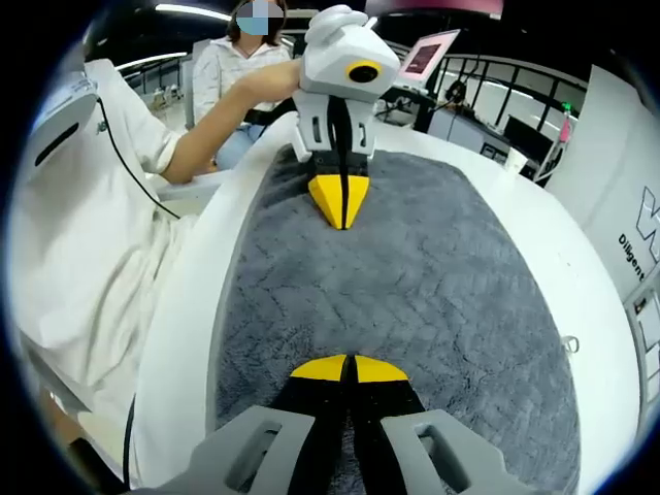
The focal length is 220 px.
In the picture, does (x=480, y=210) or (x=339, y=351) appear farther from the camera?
(x=480, y=210)

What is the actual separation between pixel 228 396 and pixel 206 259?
0.353 feet

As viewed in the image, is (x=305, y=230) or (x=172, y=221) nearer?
(x=305, y=230)

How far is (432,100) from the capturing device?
0.51m

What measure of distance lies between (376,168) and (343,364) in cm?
26.1

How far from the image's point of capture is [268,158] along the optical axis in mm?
277

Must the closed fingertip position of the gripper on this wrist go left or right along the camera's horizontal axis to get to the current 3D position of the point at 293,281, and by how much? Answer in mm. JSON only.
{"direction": "left", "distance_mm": 45}

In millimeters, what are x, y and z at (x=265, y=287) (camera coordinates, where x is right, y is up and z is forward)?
(-52, -20, 141)

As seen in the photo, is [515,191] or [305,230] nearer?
[305,230]

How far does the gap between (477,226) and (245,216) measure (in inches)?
10.57

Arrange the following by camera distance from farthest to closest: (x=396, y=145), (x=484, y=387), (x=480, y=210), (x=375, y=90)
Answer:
(x=396, y=145), (x=480, y=210), (x=375, y=90), (x=484, y=387)

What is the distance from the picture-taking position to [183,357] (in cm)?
9.9

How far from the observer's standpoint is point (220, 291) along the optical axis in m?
0.13

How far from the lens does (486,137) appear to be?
1.56 metres

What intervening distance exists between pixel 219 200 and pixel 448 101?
11.111ft

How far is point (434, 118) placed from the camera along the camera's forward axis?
89.59 inches

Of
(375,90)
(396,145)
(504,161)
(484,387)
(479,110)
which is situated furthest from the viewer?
(479,110)

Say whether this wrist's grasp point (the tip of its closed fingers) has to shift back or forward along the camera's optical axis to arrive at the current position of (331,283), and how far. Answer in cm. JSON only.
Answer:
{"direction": "forward", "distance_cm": 2.4}

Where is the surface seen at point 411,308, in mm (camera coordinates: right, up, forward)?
(49, -37, 148)

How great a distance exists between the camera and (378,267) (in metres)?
0.17

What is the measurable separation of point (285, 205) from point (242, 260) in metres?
0.07

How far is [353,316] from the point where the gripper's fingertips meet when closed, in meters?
0.02

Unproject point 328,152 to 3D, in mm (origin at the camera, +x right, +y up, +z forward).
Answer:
(-12, 89, 170)

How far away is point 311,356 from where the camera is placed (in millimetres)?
115

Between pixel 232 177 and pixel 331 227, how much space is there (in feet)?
0.51

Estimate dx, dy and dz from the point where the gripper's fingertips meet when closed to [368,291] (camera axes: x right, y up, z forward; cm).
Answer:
(0.7, 3.1, 2.4)

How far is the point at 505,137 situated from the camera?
1.95 m
